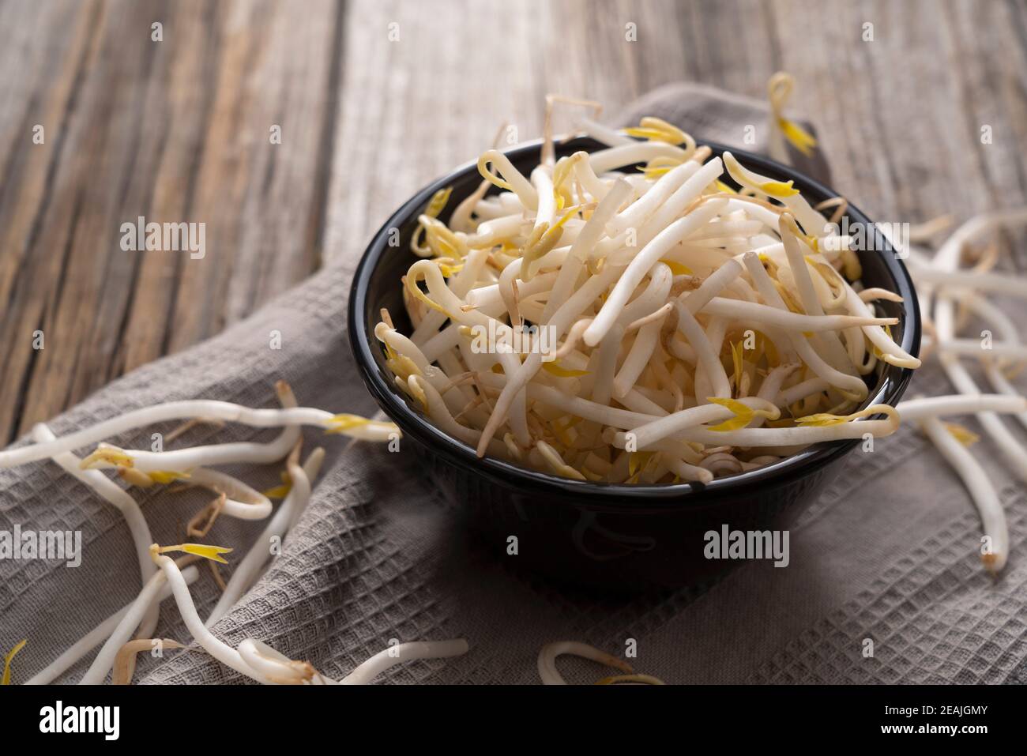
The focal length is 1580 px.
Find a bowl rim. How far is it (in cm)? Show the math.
Position in the image: (615, 490)
Endpoints: (355, 359), (910, 371)
Apparent size = √((910 − 355)² + (371 − 359)²) = 555 px
Physical size ≈ 11.7 cm
Depth = focal length × physical size ÷ apparent size = 1580 × 11.7 ÷ 555 = 33.3 cm
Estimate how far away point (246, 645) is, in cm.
34.6
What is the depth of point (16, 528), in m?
0.380
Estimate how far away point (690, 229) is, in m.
0.347
